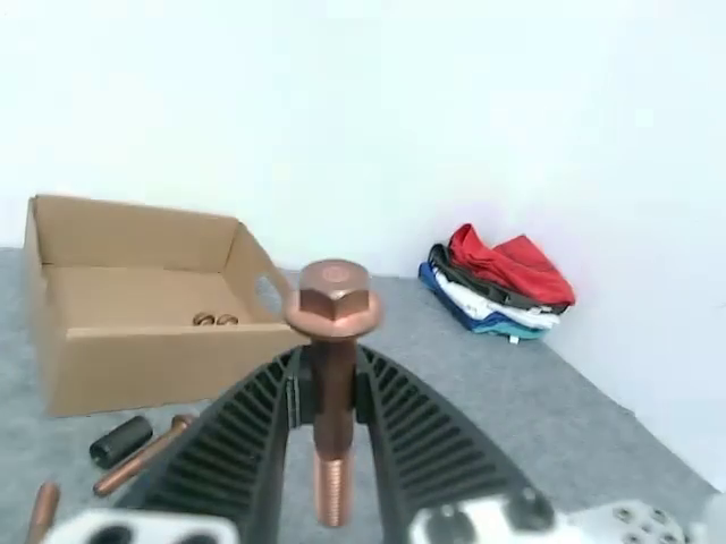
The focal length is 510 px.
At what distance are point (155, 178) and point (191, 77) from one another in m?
0.101

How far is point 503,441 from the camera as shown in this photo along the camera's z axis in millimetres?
506

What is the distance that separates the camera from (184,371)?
36.1 cm

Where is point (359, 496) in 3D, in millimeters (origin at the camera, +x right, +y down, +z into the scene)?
(-1, 163, 372)

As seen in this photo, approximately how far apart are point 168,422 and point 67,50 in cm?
30.0

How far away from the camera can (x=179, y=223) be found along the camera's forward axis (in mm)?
499

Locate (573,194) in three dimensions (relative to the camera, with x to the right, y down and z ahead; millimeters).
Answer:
(308, -113, 745)

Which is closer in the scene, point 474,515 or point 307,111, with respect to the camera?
point 474,515

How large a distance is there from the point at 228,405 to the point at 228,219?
447 mm

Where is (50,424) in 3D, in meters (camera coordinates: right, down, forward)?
(-0.194, 0.095, 0.321)

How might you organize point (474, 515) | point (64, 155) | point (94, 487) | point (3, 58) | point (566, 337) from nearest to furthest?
point (474, 515) → point (94, 487) → point (3, 58) → point (64, 155) → point (566, 337)

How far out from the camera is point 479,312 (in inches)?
26.98

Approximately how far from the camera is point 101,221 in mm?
456

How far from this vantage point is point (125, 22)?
0.417 m

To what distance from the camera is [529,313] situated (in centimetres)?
70.8

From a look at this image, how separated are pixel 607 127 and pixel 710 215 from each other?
18.5cm

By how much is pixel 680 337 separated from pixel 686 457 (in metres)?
0.143

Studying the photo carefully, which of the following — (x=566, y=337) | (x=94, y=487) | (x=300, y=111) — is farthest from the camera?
(x=566, y=337)

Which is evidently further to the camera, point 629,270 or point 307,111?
point 629,270

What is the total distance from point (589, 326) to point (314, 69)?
0.500 metres

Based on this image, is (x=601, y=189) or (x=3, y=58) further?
(x=601, y=189)

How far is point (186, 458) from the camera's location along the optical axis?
86 mm

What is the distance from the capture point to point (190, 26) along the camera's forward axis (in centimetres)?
44.4
